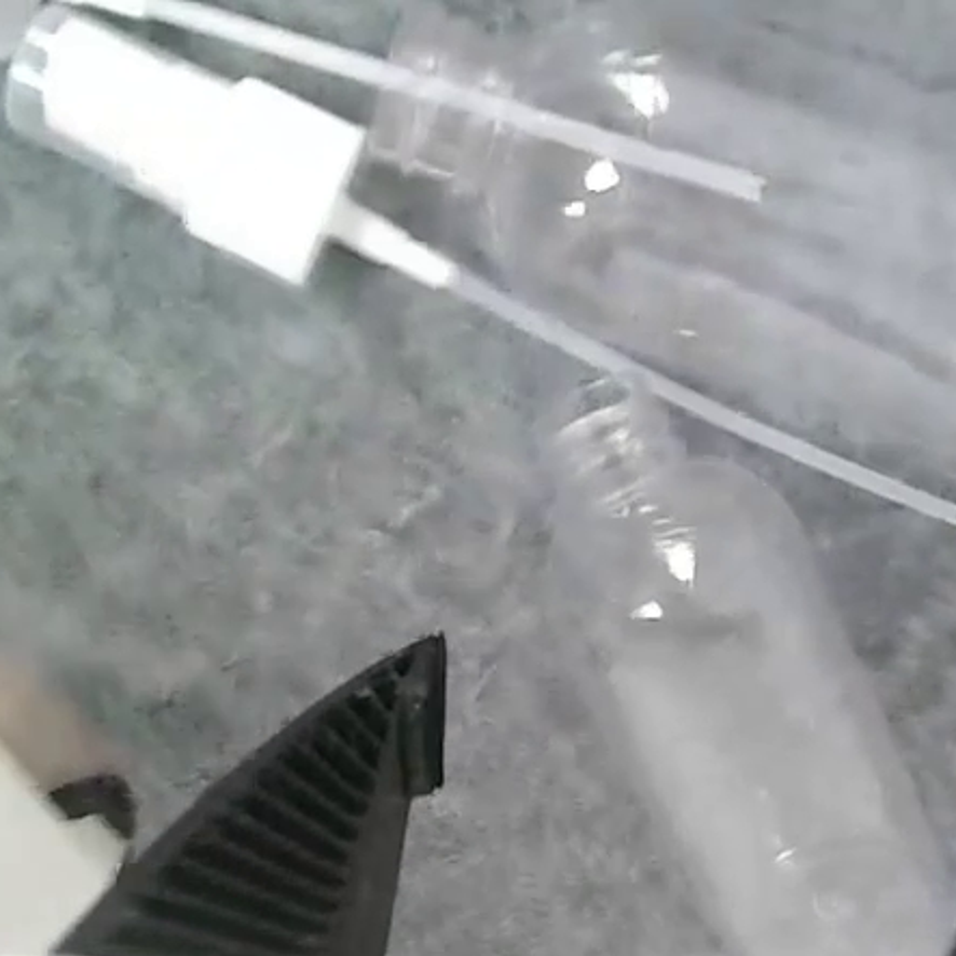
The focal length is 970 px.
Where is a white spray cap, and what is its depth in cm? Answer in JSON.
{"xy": [244, 160], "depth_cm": 13.7}
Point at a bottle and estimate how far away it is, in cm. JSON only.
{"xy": [739, 711], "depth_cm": 18.9}
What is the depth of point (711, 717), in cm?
19.0
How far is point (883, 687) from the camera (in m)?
0.190
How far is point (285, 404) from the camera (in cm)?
16.4
